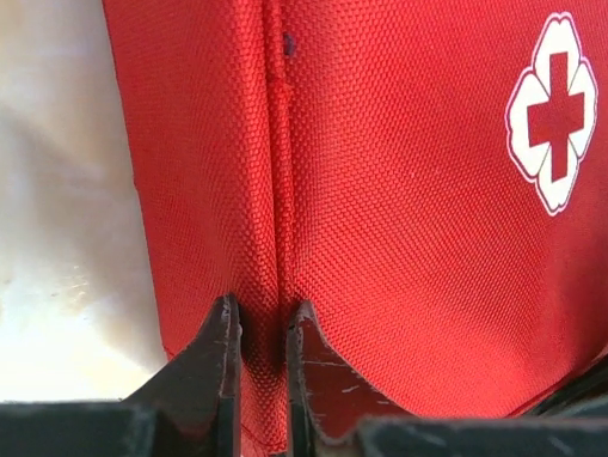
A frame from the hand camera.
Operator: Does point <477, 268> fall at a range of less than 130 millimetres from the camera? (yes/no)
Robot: no
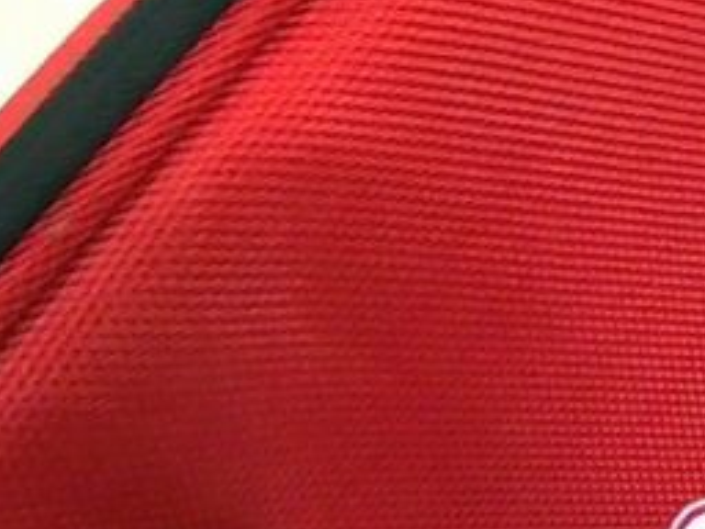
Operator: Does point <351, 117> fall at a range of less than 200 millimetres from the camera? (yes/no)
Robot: yes
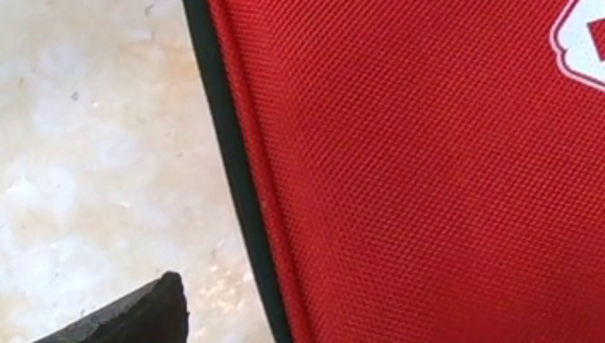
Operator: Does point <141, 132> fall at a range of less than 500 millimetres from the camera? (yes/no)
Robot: yes
